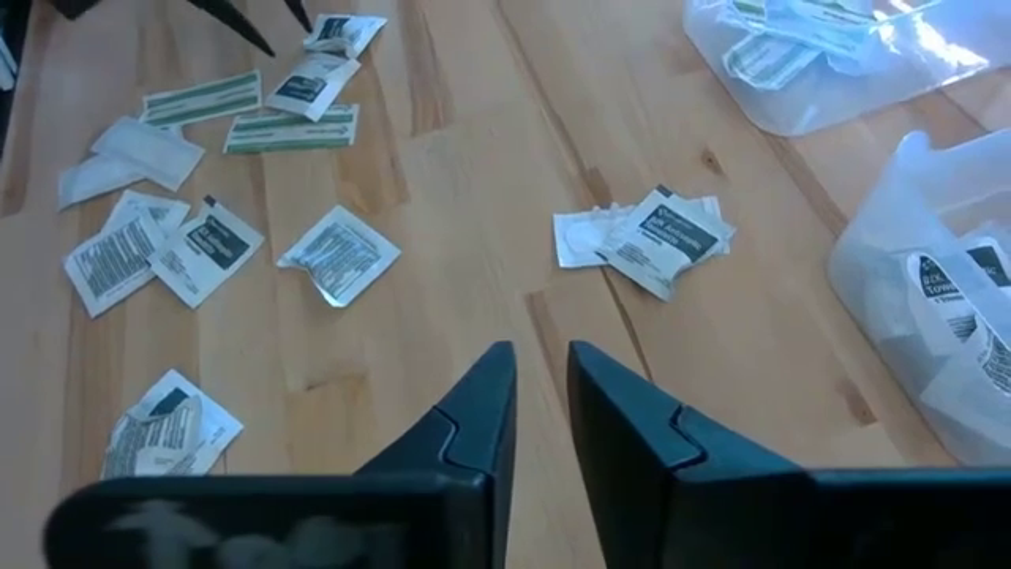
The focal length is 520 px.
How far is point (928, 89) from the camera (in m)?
0.298
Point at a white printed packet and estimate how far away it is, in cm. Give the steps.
Position in the image: (342, 252)
Edge pixels: (314, 282), (368, 228)
Size in pixels = √((368 - 314)² + (282 - 228)²) = 76 px
True size ≈ 4.3 cm
Depth = focal length · true size / size in pixels = 520 · 4.3 / 76 = 29.4 cm
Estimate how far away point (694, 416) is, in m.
0.073
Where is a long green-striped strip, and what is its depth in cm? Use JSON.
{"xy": [250, 78], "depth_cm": 36.7}
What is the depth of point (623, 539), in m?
0.078
